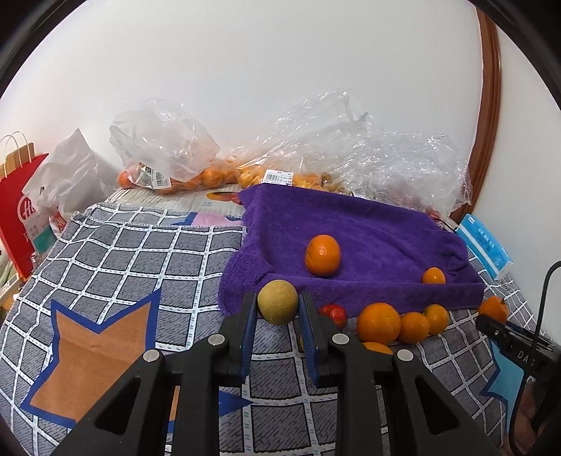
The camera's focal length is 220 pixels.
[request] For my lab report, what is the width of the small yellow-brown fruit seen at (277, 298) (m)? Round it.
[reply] 0.02
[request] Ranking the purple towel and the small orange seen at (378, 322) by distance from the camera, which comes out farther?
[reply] purple towel
